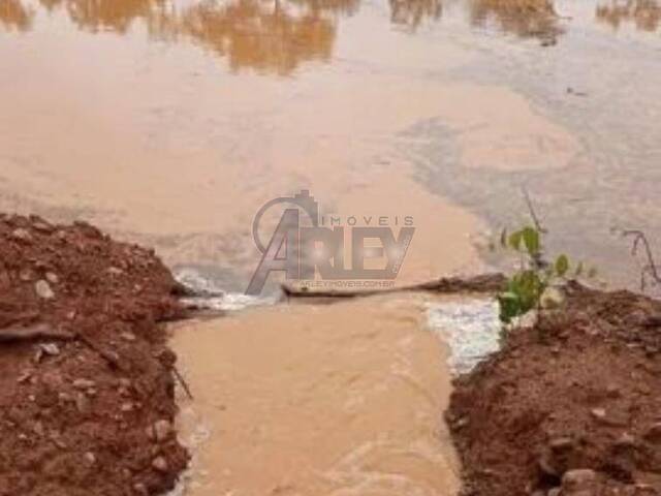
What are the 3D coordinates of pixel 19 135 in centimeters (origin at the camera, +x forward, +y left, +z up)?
(823, 256, 92)

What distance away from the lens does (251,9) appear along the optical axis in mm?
12219

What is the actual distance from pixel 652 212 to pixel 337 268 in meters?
2.58

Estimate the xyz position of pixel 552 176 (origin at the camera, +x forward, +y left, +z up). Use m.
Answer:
(8.04, -1.78, 0.58)

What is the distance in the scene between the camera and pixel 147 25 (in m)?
11.5

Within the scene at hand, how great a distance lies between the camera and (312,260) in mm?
6621

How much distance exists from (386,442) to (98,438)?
1384 millimetres

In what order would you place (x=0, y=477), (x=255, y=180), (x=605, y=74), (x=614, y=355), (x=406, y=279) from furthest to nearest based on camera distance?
1. (x=605, y=74)
2. (x=255, y=180)
3. (x=406, y=279)
4. (x=614, y=355)
5. (x=0, y=477)

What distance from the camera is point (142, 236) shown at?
6801 mm

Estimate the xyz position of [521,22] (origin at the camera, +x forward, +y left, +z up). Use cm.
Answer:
(1255, -239, 283)

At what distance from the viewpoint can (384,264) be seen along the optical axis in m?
6.63

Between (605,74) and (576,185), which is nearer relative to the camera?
(576,185)

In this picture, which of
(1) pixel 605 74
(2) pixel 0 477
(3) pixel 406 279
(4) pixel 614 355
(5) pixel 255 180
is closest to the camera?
(2) pixel 0 477

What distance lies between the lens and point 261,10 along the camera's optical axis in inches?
480

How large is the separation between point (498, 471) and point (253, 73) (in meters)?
6.37

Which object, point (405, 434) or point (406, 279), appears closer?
point (405, 434)

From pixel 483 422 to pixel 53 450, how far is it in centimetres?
199

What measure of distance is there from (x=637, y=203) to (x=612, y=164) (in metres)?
0.70

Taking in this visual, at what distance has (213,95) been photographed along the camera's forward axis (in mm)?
9344

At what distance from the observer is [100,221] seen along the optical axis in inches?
273

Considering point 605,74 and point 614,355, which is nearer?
point 614,355

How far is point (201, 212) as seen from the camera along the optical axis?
7.14m

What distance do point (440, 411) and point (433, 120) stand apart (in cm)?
442
